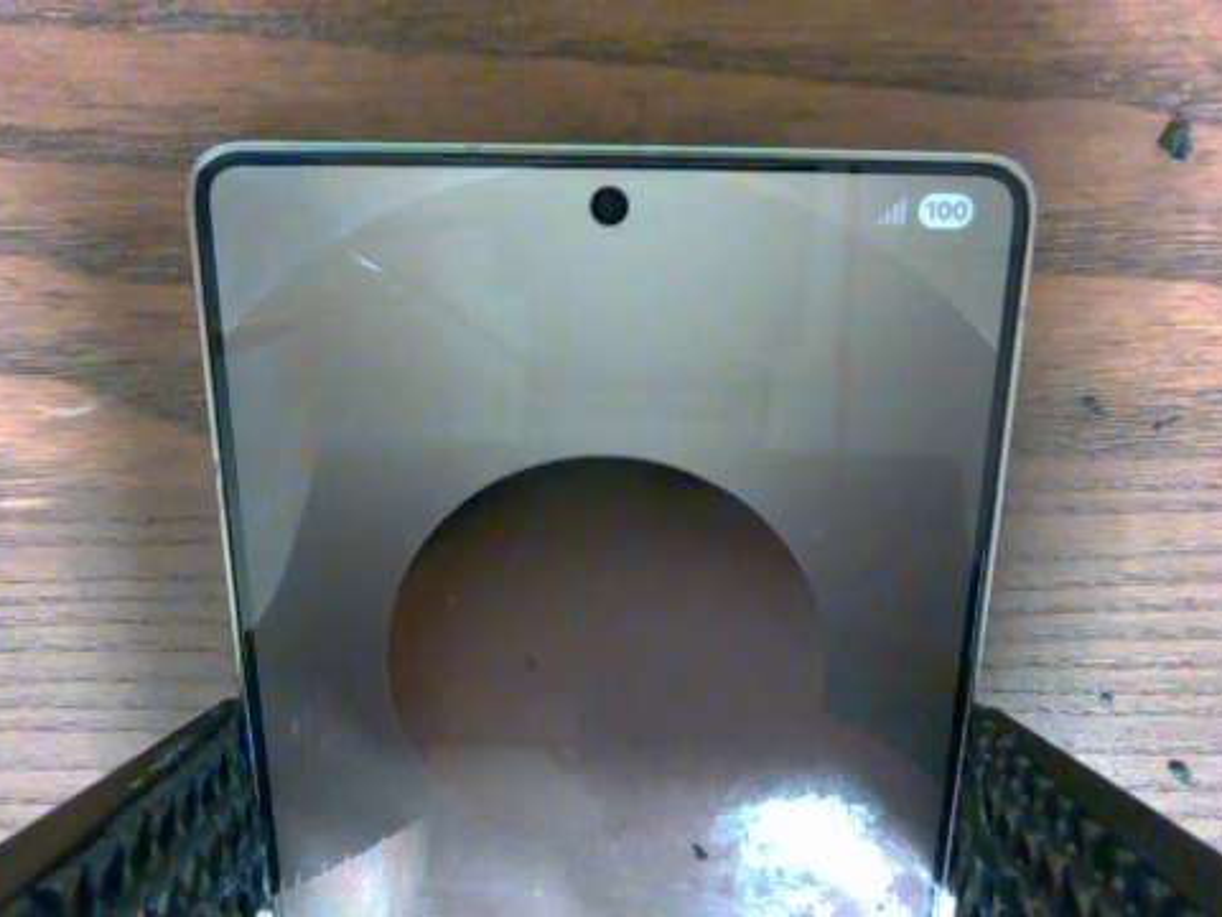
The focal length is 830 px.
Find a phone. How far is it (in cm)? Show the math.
Position in the image: (612, 378)
Opposite edges: (224, 527), (992, 535)
Span in pixels = sqrt((992 - 224)^2 + (535 - 527)^2) = 768 px
Real span: about 8.0 cm
Distance = focal length * real span / span in pixels = 830 * 8.0 / 768 = 8.6 cm
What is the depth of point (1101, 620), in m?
0.096
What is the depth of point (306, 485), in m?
0.082
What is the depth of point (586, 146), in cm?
8.1
